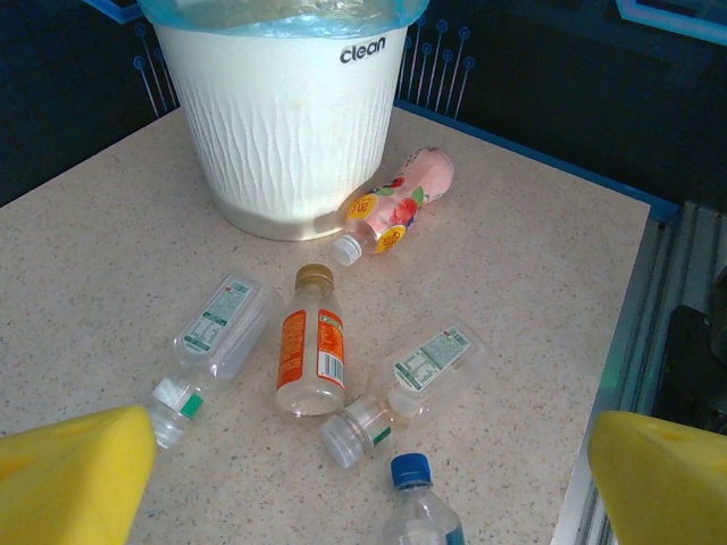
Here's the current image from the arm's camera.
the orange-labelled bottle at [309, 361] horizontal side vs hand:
Left.
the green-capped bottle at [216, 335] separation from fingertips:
316 millimetres.
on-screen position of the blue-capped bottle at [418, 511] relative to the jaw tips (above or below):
Below.
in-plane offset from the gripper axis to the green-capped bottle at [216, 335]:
133 millimetres to the left; 149 millimetres down.
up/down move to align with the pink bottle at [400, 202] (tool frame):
86 millimetres down.
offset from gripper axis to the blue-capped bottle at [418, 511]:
37 millimetres to the right; 237 millimetres down.
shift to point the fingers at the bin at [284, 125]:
82 millimetres to the left; 7 millimetres up.
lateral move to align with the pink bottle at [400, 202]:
33 millimetres to the right.
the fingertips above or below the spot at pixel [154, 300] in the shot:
Below.
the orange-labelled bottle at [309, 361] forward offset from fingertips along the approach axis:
224 millimetres.
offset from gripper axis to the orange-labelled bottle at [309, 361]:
50 millimetres to the left; 160 millimetres down.
